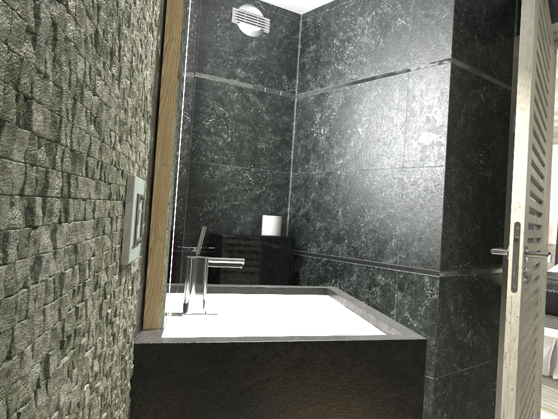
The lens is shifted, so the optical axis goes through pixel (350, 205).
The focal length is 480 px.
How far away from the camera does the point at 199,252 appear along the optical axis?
51.8 inches

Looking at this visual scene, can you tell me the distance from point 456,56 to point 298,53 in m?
1.38

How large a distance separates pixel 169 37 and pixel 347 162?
2028 millimetres

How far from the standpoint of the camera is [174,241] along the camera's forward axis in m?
1.21

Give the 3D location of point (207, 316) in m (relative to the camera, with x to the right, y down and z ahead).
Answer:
(-0.39, 0.30, 1.30)

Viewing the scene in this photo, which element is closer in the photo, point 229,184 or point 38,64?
point 38,64

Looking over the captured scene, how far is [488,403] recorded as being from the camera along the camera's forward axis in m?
2.84

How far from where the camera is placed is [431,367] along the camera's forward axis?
2.47m

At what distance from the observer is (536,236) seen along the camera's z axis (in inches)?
89.9

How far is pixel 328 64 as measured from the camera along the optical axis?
3.23m

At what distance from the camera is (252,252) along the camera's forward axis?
3.03m

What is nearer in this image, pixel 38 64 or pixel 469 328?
pixel 38 64

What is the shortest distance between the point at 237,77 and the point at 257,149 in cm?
50

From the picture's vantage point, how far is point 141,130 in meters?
0.78

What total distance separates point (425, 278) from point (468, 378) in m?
0.66

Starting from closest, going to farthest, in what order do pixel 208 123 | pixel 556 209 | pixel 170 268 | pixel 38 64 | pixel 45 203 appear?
pixel 38 64
pixel 45 203
pixel 170 268
pixel 208 123
pixel 556 209

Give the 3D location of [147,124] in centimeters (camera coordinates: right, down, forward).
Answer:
(-37, -15, 87)

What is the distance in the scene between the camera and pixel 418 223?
8.51 ft

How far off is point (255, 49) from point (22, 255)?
10.5ft

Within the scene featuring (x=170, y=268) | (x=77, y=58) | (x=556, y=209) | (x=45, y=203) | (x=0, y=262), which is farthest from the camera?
(x=556, y=209)

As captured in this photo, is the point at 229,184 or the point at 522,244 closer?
the point at 522,244

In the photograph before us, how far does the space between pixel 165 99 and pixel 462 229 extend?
1907 mm

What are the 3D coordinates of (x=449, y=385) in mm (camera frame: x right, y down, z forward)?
(533, 963, 2556)
